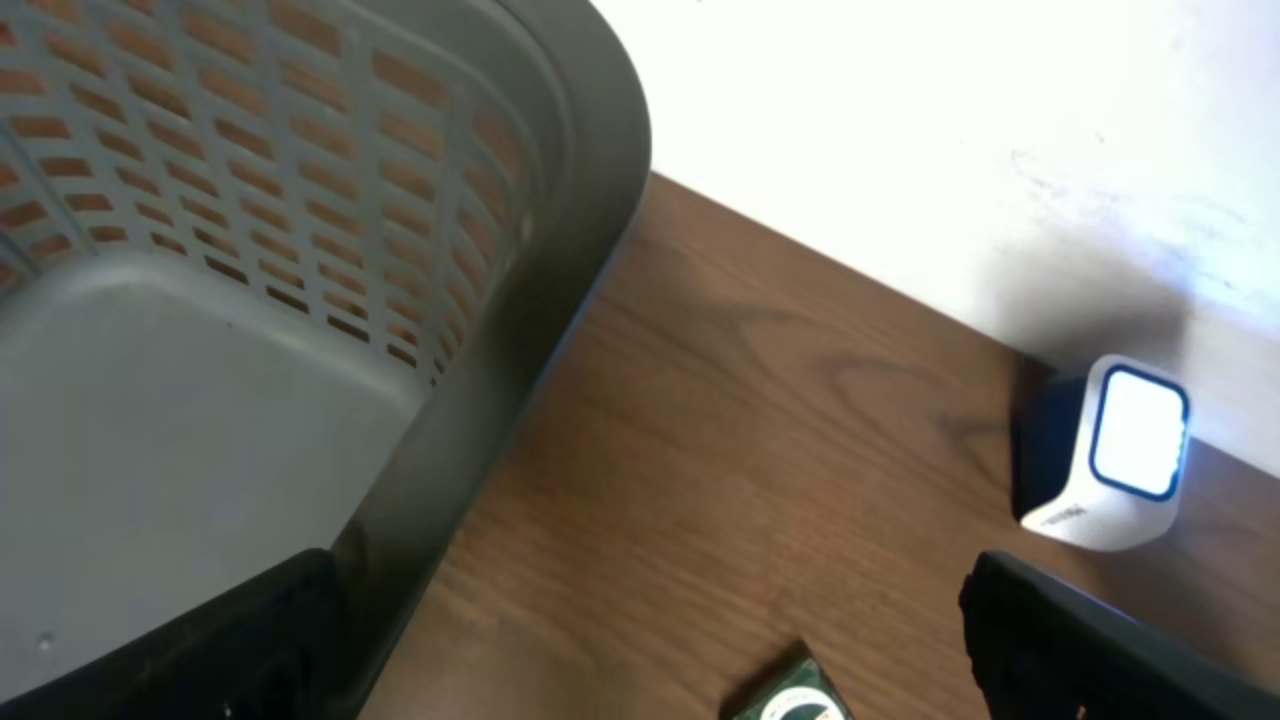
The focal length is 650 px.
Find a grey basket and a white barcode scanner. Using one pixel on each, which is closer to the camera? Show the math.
Grey basket: at (331, 173), depth: about 24.4 cm
White barcode scanner: at (1105, 427), depth: about 43.9 cm
Compare the depths: 24.4 < 43.9
Answer: grey basket
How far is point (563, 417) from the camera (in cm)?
42.0
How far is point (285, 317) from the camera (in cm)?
37.1
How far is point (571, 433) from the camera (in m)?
0.418
